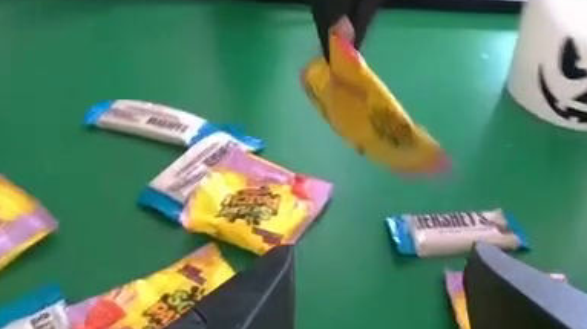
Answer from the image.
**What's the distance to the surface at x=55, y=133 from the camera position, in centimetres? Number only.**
37.5

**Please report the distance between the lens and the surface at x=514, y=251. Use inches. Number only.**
12.4

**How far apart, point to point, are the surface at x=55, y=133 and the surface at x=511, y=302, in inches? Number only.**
14.3

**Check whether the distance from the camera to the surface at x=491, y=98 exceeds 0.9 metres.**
No

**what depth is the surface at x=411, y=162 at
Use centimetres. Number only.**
19.4

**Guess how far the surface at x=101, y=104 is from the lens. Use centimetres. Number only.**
39.4

